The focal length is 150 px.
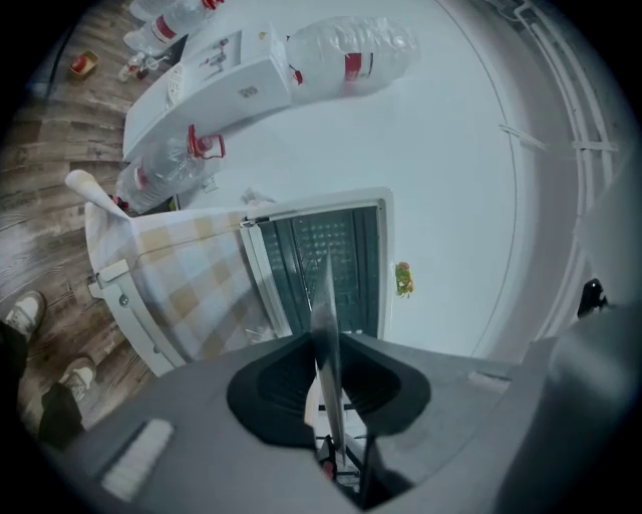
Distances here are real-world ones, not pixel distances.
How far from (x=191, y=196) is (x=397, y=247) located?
3.599ft

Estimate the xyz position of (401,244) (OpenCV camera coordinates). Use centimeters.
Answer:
(36.6, -6.5, 65.0)

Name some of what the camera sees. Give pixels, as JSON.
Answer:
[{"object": "baking tray", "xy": [327, 321]}, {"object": "toaster oven", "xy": [327, 256]}]

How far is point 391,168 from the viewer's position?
0.549m

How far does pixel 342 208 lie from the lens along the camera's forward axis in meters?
0.234

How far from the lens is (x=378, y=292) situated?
0.937ft

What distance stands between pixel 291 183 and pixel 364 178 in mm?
307

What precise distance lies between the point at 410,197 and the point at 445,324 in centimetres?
85.6

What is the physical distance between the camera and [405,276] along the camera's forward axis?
1.445 feet

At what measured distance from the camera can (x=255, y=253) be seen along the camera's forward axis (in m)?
0.254

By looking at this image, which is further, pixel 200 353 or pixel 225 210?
pixel 225 210

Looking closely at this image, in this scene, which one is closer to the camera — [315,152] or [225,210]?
[225,210]

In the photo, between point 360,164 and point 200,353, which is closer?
point 200,353

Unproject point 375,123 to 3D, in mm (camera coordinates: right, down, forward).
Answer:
(223, -565, 492)

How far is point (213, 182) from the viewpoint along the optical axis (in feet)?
1.988

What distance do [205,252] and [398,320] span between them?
0.939 meters

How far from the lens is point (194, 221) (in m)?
0.155

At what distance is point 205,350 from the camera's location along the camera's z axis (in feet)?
0.467
